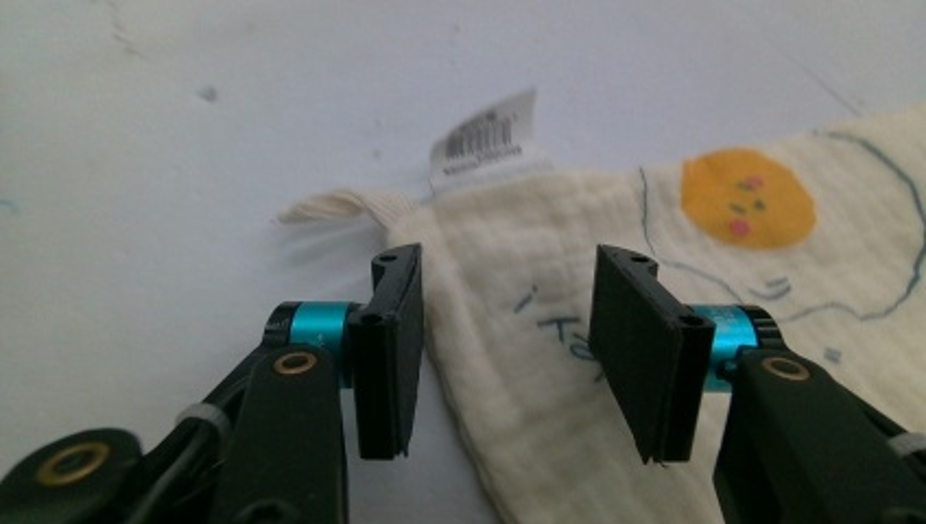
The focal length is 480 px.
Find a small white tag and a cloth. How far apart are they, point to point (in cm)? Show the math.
Small white tag: at (488, 151), depth ≈ 12.8 cm
Cloth: at (780, 225), depth ≈ 13.1 cm
Gap in the image plane ≈ 8.4 cm
Depth gap = 13.1 − 12.8 = 0.3 cm
Straight-line distance = √(gap in the image plane² + depth gap²) = √(8.4² + 0.3²) = 8.4 cm
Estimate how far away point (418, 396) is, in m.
0.105
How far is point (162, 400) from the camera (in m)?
0.103
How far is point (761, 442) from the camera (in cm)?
6.1
